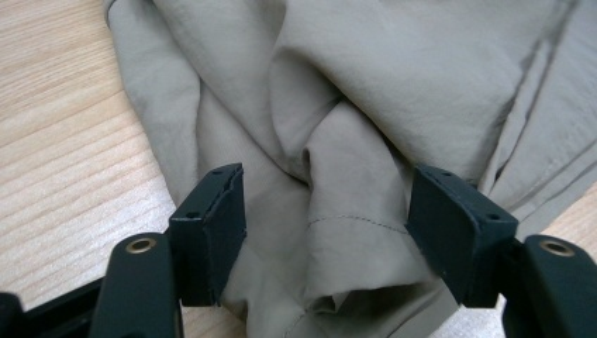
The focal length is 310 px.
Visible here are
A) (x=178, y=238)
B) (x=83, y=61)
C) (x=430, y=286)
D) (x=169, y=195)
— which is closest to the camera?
(x=178, y=238)

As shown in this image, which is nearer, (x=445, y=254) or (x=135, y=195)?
(x=445, y=254)

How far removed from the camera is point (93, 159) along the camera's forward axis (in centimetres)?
11.7

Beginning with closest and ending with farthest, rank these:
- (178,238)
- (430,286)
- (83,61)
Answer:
(178,238), (430,286), (83,61)

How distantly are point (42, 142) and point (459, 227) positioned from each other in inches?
5.80

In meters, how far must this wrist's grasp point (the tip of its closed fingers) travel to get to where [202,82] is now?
0.064

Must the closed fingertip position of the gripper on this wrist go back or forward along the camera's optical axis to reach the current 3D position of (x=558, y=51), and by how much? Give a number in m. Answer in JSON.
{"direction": "forward", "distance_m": 0.025}

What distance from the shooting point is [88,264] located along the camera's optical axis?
0.329 ft

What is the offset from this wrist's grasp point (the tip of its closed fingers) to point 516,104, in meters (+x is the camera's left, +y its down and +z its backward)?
(-0.074, -0.032, -0.003)

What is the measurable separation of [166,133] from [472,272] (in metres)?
0.097

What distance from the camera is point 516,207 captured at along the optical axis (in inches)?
3.96

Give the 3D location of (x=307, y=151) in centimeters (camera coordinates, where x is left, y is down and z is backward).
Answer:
(-0.3, -0.6, -9.6)

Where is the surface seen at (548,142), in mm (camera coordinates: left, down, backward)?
(-91, -10, -110)

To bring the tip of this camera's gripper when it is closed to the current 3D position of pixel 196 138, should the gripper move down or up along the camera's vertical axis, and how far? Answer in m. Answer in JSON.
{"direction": "up", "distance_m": 0.018}

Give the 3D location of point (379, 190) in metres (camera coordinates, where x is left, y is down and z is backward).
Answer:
(-0.024, 0.006, -0.092)

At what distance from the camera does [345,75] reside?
3.88 inches

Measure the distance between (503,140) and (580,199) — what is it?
3.2 cm

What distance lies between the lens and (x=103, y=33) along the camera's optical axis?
146 mm

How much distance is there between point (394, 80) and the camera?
0.374ft

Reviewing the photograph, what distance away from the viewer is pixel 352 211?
0.086 m

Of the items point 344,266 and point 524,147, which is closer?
point 344,266

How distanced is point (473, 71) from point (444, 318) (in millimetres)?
96

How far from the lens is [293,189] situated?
0.101 meters

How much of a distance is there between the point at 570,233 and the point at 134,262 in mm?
127

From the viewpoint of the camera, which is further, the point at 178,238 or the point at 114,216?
the point at 114,216

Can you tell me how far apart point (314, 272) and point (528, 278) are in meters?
0.045

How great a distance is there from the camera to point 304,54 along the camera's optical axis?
98 millimetres
